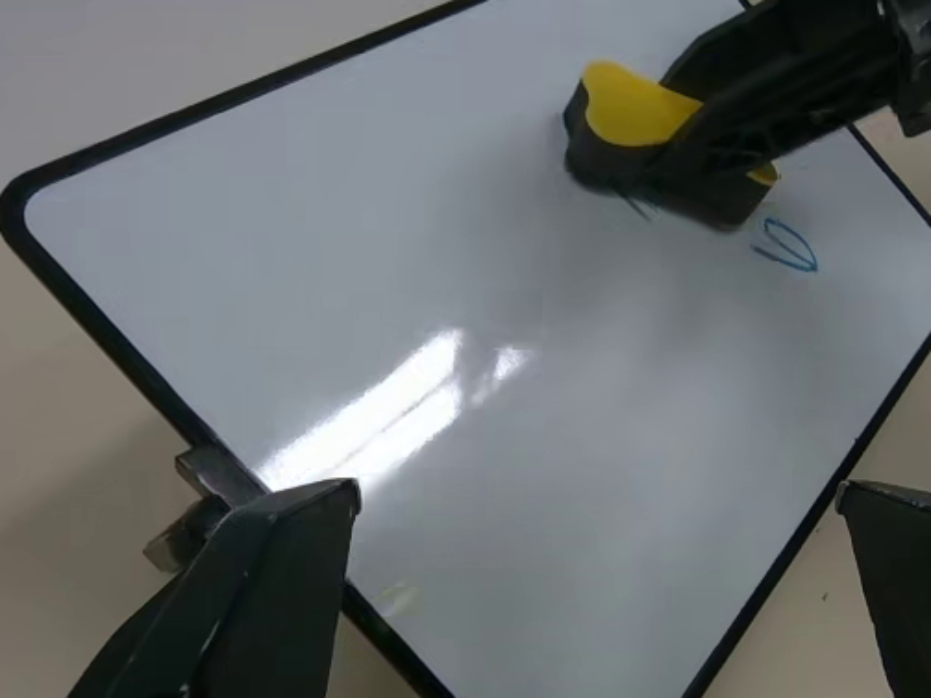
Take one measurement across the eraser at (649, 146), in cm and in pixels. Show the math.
Physical span ≈ 6.6 cm
Edges: (566, 110), (763, 196)
Span in pixels = √((763 − 566)² + (196 − 110)²) = 215 px
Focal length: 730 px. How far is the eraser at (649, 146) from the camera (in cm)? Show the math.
Depth = focal length × physical span ÷ span in pixels = 730 × 6.6 ÷ 215 = 22.4 cm
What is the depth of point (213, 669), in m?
0.061
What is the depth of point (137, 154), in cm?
15.6
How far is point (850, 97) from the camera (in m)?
0.196
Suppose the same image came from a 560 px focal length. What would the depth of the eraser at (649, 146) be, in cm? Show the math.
Depth = focal length × physical span ÷ span in pixels = 560 × 6.6 ÷ 215 = 17.2 cm
